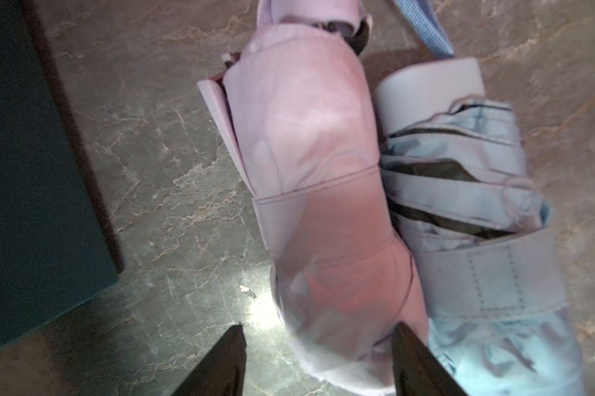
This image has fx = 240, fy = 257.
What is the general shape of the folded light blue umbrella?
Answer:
Roughly cylindrical
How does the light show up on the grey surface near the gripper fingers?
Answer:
It makes a bright, glossy reflection on the surface.
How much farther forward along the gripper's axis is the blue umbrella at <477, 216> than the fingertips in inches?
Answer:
roughly 0.9 inches
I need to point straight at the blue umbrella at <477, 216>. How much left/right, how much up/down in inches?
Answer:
2.5 inches right and 1.6 inches up
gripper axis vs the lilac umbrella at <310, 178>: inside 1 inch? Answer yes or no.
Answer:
no
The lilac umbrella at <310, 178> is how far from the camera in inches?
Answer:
roughly 3.6 inches
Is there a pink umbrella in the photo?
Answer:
Yes, a folded pink umbrella is in view.
